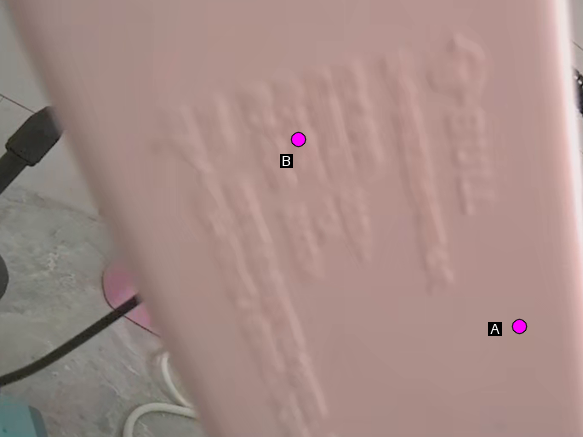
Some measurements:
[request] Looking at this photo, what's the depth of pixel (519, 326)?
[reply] 2.2 inches
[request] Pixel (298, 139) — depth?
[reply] 2.1 inches
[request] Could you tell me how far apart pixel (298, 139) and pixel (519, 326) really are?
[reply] 1.1 inches
